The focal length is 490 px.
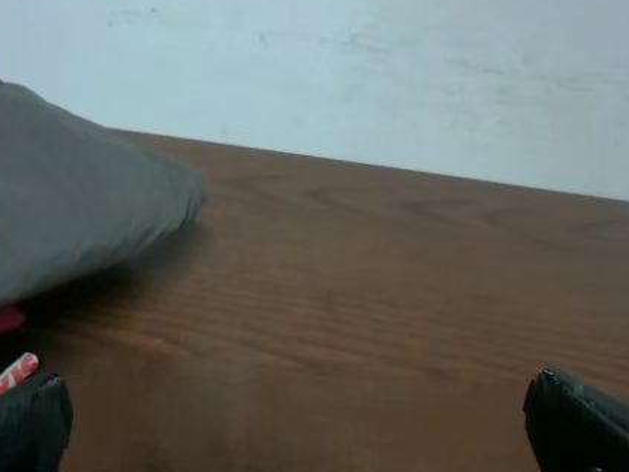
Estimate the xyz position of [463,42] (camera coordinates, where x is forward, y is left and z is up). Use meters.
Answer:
(0.541, -0.167, 0.217)

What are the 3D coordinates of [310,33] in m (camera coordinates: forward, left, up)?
(0.528, 0.005, 0.223)

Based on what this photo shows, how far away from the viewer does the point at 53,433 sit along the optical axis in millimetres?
89

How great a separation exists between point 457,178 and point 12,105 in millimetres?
507

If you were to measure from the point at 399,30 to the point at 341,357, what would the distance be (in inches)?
14.74

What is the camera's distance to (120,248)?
275mm

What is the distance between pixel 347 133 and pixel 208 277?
292mm

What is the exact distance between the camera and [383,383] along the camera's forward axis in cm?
32.1

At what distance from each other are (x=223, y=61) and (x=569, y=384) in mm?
527

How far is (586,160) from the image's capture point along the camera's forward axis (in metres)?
0.62

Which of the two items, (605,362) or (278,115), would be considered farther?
(278,115)

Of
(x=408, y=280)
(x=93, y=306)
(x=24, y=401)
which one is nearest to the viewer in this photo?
(x=24, y=401)

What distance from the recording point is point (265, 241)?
43.4 centimetres

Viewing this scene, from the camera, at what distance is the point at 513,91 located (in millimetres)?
572

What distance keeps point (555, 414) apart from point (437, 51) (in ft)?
1.72

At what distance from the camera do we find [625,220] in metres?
0.61

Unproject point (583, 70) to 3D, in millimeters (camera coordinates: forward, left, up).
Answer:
(563, -312, 192)

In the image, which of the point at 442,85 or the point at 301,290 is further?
the point at 442,85

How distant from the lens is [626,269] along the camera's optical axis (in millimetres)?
510

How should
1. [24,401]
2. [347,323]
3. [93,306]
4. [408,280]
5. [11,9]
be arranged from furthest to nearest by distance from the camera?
[11,9], [408,280], [347,323], [93,306], [24,401]

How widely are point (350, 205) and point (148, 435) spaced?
322 millimetres

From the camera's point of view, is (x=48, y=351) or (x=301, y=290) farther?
(x=301, y=290)

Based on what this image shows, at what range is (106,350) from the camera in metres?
0.30
